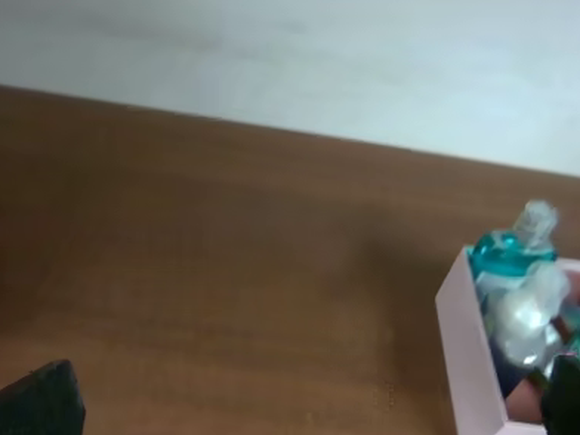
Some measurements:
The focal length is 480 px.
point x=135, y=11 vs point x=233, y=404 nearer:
Point x=233, y=404.
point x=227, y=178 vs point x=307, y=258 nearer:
Point x=307, y=258.
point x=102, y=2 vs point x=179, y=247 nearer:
Point x=179, y=247.
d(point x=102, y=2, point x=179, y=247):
367 mm.
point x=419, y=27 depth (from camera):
646 mm.
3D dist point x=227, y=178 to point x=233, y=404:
324 mm.
